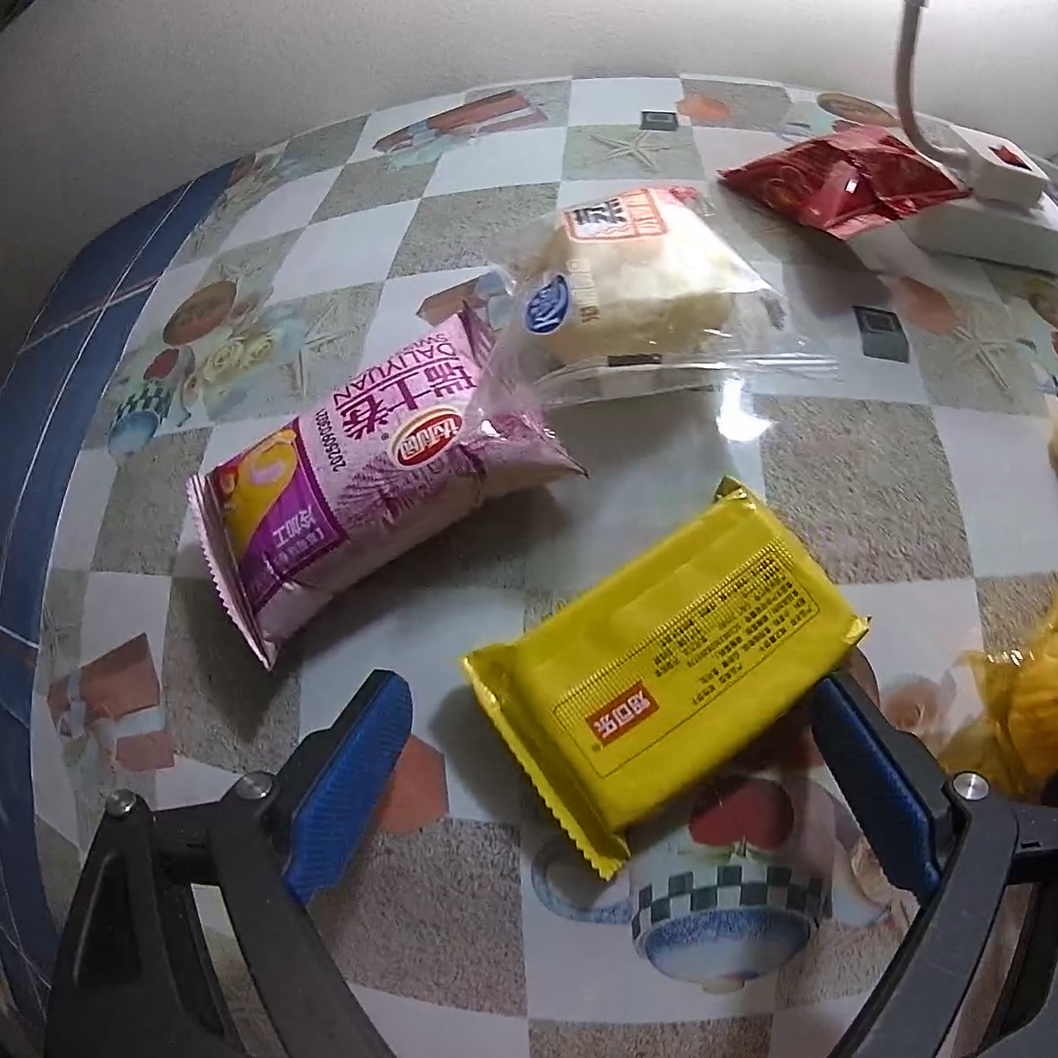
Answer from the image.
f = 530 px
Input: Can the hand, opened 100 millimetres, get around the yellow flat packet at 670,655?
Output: yep
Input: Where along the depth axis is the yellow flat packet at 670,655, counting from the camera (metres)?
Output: about 0.114 metres
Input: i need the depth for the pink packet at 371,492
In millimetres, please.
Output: about 113 millimetres
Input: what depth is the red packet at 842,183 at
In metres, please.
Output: about 0.143 metres
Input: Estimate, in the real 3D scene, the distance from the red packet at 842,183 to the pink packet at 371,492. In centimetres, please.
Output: about 18.2 centimetres
